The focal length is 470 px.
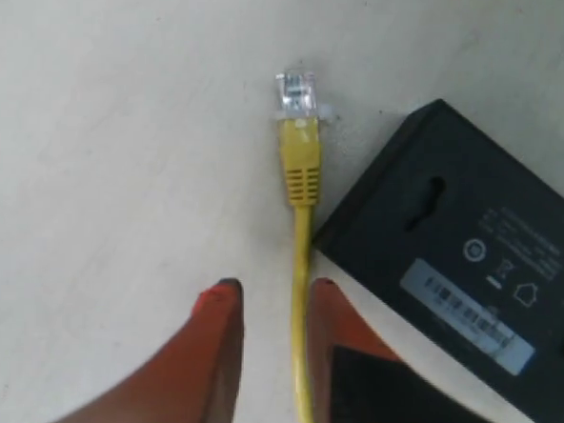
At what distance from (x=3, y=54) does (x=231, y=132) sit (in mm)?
73

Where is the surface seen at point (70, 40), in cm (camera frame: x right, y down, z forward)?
(-6.6, -5.3, 14.3)

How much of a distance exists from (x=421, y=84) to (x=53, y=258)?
12.7 centimetres

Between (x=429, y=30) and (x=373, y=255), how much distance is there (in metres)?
0.077

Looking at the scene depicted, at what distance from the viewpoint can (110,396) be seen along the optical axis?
0.219 feet

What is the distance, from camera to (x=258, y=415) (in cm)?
14.7

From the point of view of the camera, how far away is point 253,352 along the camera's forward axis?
14.7 cm

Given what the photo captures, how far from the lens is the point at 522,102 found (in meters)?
0.153

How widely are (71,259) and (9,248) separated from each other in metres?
0.019

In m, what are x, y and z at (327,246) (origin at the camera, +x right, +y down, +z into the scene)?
(0.012, 0.009, 0.129)

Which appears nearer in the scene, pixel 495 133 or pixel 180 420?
pixel 180 420

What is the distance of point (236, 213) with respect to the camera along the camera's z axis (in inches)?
5.77

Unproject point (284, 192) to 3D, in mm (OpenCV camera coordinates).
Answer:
(1, -6, 147)

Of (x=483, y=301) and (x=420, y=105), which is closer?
(x=483, y=301)

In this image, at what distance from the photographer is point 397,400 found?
0.071 m

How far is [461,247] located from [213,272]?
72 millimetres

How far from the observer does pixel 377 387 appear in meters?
0.078

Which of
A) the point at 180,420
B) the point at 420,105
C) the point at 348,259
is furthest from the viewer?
the point at 420,105

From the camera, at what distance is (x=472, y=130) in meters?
0.130

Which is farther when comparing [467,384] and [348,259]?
[467,384]

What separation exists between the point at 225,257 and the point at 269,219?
0.018m

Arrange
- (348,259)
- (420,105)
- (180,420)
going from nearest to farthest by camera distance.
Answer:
(180,420)
(348,259)
(420,105)

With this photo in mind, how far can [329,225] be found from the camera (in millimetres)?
141
